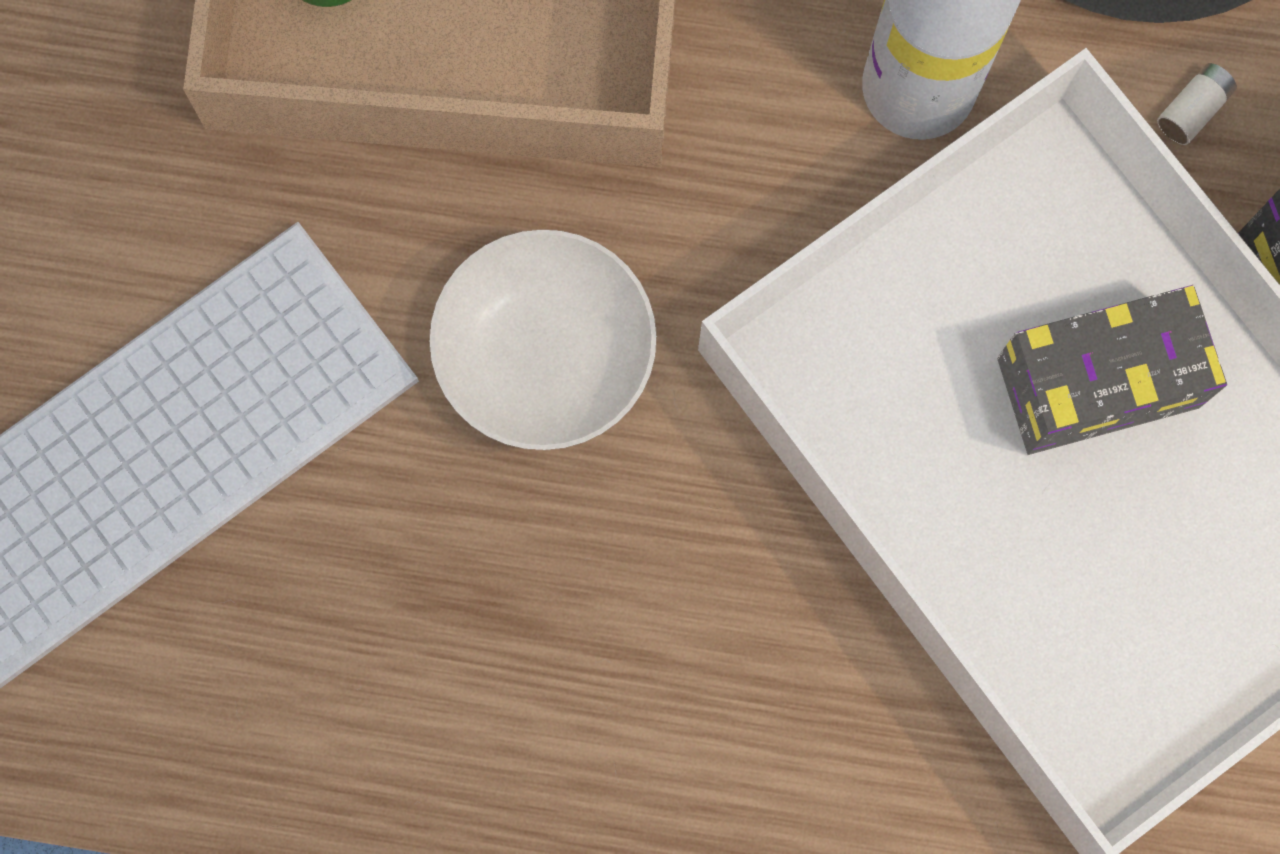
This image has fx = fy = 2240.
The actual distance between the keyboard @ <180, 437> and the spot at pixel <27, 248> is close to 0.17 m.
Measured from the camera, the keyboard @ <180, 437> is 1.41 m away.
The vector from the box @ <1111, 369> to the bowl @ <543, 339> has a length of 0.36 m.
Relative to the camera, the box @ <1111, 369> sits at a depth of 1.36 m.
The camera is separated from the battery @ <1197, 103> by 1.45 m.
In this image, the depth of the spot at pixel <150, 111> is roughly 1.47 m.
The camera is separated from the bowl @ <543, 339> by 1.44 m.
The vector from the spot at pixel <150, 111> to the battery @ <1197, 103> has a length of 0.68 m.
